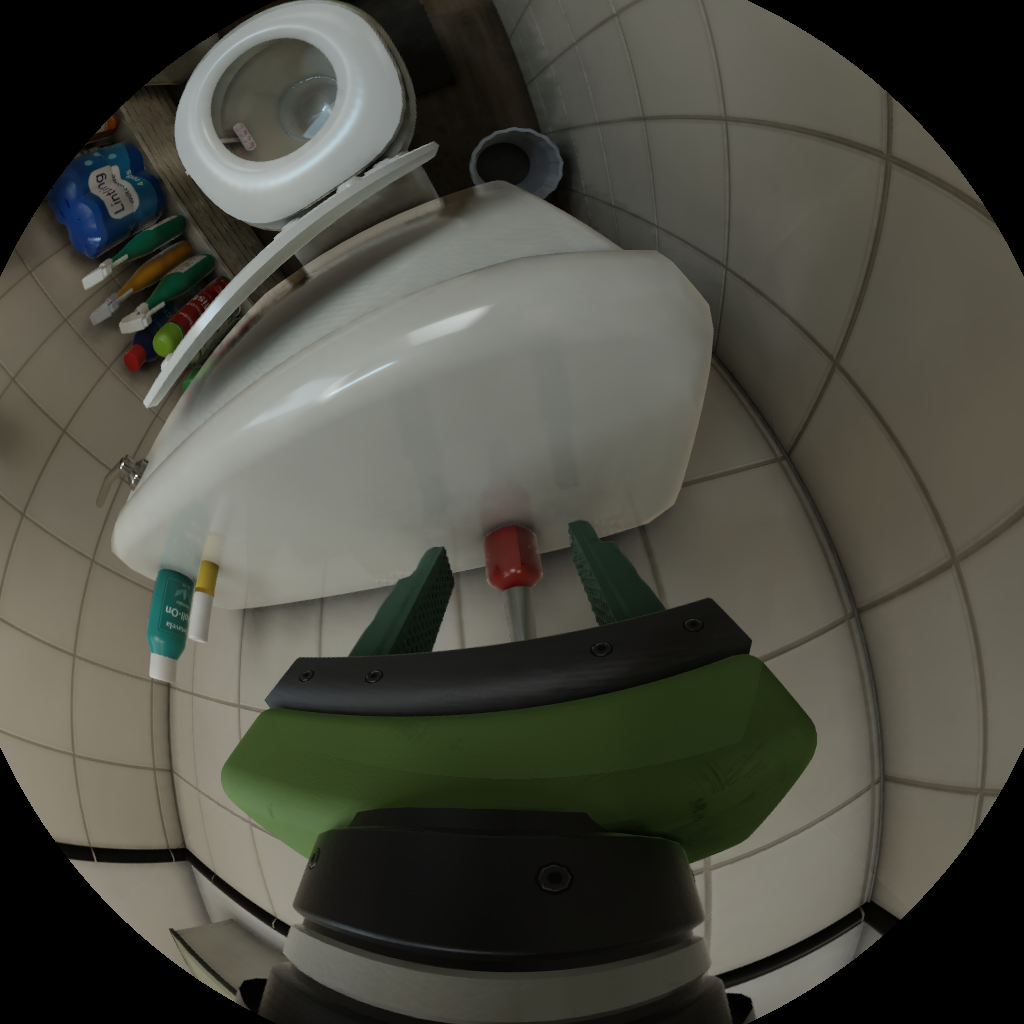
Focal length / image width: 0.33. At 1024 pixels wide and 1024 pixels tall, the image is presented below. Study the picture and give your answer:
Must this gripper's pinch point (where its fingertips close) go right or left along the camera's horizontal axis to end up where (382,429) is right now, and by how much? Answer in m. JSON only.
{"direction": "left", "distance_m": 0.047}

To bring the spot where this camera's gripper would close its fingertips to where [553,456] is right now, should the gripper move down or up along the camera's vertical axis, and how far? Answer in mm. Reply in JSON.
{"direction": "up", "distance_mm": 47}

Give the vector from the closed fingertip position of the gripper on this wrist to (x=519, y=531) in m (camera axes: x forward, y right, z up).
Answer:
(0.006, 0.006, 0.012)

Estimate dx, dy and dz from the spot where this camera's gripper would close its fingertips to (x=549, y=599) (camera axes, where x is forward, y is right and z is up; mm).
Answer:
(59, 29, -41)

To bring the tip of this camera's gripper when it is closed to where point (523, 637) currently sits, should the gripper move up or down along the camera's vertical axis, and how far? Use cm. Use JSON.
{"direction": "down", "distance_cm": 4.1}

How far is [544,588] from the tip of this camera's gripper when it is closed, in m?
0.08

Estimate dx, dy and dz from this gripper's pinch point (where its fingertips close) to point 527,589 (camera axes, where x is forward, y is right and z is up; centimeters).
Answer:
(-0.3, 1.0, -1.9)

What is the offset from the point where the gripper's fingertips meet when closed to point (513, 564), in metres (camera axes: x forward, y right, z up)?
(-0.005, 0.002, -0.005)

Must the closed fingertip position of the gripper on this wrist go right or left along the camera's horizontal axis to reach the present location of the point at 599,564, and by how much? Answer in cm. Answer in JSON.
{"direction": "right", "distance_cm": 3.4}

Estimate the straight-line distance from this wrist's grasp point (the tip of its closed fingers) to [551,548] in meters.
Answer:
0.06

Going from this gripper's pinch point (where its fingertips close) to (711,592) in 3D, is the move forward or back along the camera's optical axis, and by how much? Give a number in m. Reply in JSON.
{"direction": "forward", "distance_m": 0.027}

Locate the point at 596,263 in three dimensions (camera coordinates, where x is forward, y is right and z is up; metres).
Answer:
(0.087, 0.027, 0.081)

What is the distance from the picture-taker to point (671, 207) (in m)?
0.24

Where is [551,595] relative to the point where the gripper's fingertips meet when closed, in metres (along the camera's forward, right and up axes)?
(0.060, 0.030, -0.038)

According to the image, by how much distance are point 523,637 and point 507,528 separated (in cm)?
6.1

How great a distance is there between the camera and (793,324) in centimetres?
17.0

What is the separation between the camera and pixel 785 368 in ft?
0.66

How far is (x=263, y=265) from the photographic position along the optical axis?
10.2 cm

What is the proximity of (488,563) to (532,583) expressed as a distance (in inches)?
1.06

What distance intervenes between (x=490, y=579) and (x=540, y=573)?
0.093 ft
